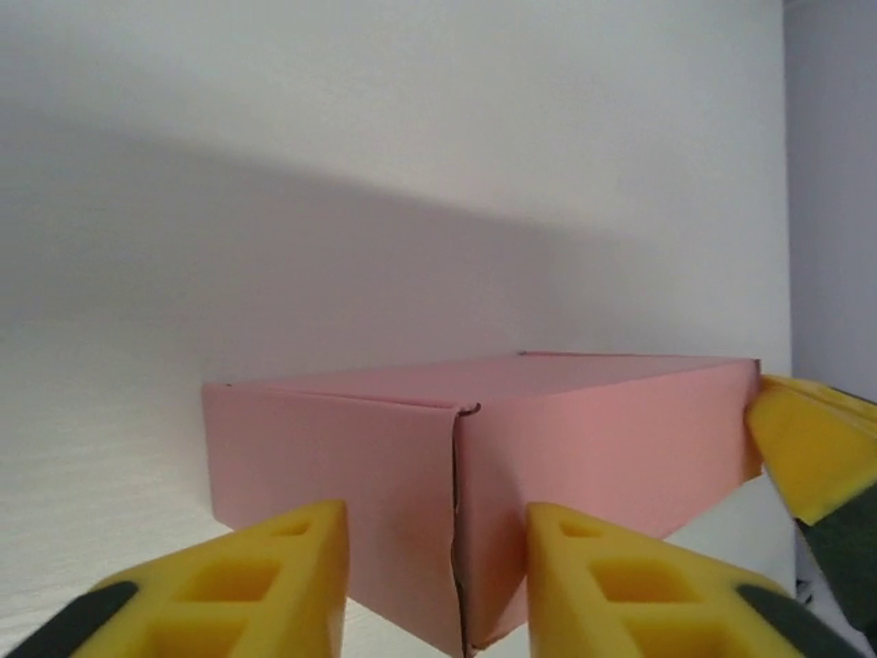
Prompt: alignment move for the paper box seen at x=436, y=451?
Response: left by 0.1 inches, up by 0.7 inches

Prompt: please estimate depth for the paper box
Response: 3.3 inches

